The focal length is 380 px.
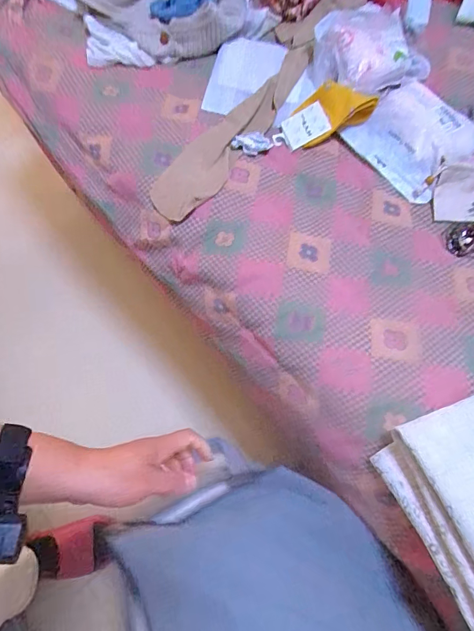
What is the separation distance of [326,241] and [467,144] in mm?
270

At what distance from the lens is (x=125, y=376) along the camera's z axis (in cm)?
145.6

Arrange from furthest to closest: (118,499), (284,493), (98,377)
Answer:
(98,377) > (284,493) > (118,499)

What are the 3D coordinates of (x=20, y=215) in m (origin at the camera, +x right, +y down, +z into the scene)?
(-0.741, -0.342, 1.312)

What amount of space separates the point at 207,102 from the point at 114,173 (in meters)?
0.190

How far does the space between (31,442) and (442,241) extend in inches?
22.27

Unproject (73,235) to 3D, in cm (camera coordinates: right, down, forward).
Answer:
(-58.8, -28.8, 137.7)

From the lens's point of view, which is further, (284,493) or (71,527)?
(71,527)

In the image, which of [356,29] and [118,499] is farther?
[356,29]

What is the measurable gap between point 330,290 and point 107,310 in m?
1.126

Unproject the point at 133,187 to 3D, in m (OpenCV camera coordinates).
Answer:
(-0.153, -0.189, 0.566)

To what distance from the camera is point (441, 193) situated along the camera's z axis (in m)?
0.562

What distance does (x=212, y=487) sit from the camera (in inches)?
19.98

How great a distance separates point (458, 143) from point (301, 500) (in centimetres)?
55.4

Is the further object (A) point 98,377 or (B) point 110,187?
(A) point 98,377

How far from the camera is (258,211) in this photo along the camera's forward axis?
53.9 cm

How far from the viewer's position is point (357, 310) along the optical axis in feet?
1.624

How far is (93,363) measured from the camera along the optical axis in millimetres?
1444

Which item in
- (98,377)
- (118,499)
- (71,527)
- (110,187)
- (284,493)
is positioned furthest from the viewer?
(98,377)

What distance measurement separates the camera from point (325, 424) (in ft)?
1.589

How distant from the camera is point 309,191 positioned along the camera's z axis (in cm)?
56.1

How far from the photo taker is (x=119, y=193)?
0.582 meters

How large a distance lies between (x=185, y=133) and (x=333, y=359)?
1.284ft
